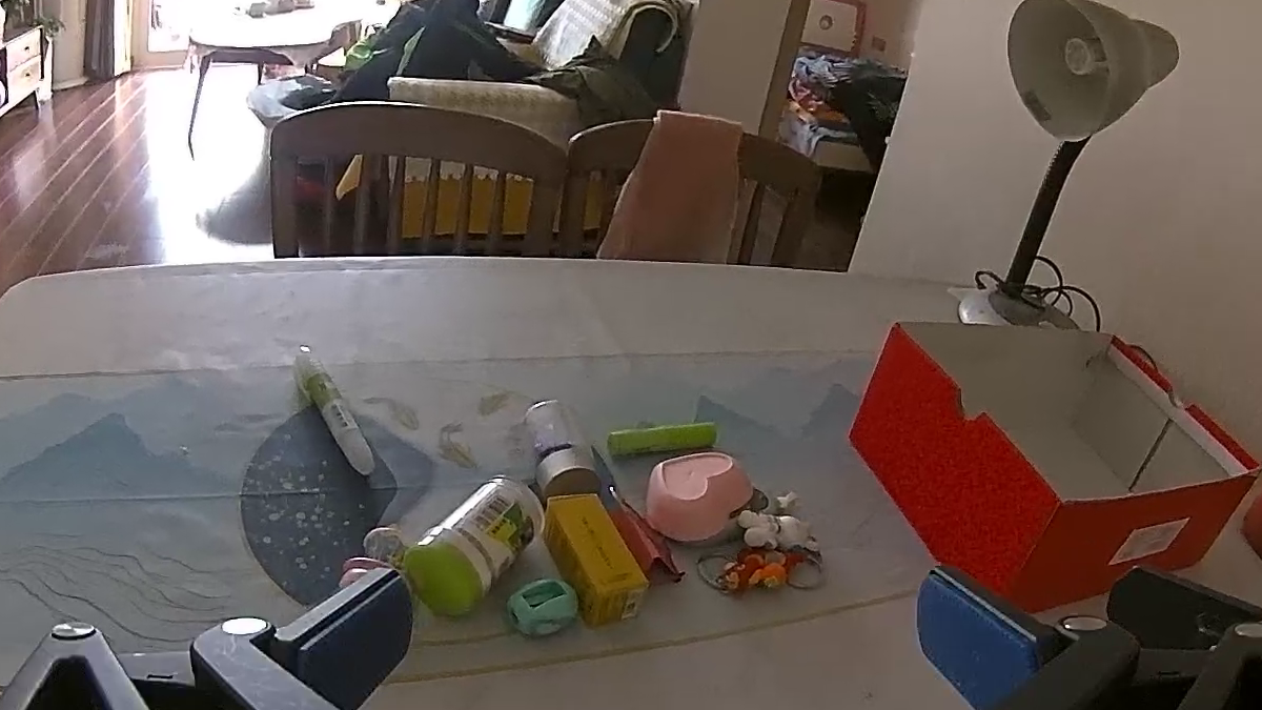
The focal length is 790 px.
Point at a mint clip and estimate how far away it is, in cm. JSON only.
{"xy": [544, 608], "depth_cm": 38.3}
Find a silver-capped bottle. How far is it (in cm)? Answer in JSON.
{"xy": [556, 442], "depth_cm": 47.4}
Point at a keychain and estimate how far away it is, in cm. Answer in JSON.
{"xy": [759, 558], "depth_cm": 45.3}
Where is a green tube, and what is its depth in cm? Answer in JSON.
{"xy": [662, 437], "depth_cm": 53.5}
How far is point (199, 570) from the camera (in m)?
0.366
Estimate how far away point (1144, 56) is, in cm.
55.5
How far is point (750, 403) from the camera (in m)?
0.619
